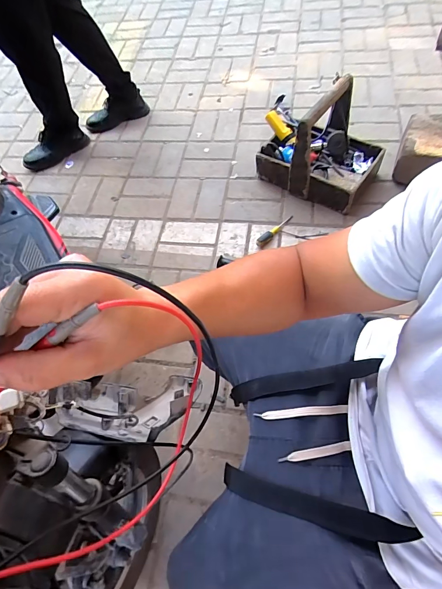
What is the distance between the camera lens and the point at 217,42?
69.49 inches

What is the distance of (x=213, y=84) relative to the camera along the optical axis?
5.043ft

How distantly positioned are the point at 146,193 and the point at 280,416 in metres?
0.980

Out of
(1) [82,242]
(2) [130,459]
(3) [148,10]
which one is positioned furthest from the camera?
(3) [148,10]

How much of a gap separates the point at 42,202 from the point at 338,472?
1.037 m

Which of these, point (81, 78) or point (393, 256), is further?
point (81, 78)

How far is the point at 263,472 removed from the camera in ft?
1.627

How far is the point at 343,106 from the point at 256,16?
4.043 ft

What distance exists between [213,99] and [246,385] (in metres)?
1.381

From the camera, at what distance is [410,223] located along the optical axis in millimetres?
278

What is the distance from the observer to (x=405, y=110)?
1332mm

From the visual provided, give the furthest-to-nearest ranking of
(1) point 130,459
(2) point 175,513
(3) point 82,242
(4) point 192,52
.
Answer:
(4) point 192,52 > (3) point 82,242 > (2) point 175,513 > (1) point 130,459

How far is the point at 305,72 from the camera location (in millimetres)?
1540

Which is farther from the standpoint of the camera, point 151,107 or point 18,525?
point 151,107

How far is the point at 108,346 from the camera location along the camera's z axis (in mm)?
211

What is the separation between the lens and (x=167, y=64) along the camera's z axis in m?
1.655

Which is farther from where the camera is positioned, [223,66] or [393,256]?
[223,66]

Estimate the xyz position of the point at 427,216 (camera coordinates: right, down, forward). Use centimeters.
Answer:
(16.0, -6.1, 26.2)

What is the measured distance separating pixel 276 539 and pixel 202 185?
1.070 metres

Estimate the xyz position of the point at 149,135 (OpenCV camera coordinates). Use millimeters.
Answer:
(-296, -658, 1407)

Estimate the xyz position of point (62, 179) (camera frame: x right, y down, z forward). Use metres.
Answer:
(-0.609, -0.441, 1.307)

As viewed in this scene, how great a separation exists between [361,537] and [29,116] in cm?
184.1

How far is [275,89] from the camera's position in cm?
148.9
